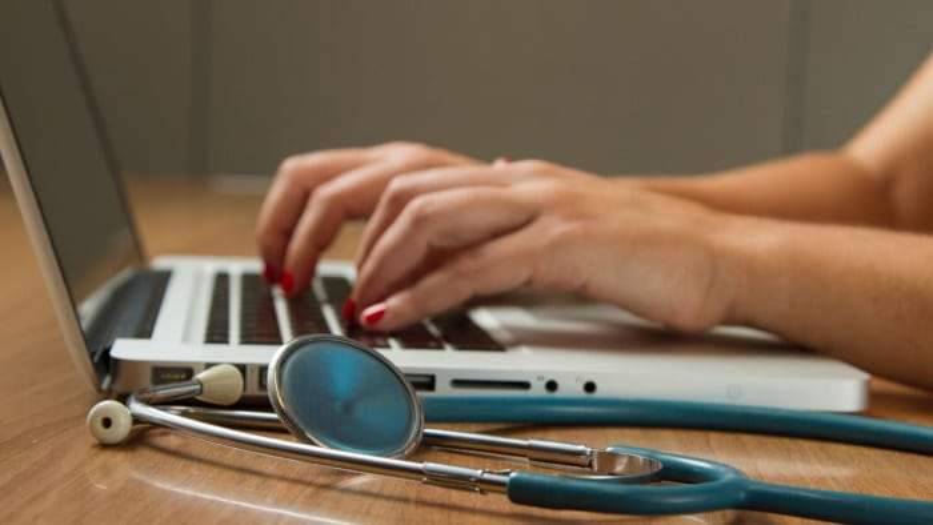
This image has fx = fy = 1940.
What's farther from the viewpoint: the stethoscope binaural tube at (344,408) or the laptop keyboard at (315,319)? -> the laptop keyboard
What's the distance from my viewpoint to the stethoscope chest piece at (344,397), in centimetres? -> ~51.4 centimetres
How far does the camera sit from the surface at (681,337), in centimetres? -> ~68.0 centimetres
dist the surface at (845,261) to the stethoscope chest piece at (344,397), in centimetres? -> ~22.4 centimetres
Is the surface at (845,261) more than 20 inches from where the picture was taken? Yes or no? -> yes
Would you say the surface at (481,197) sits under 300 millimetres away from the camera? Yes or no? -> no
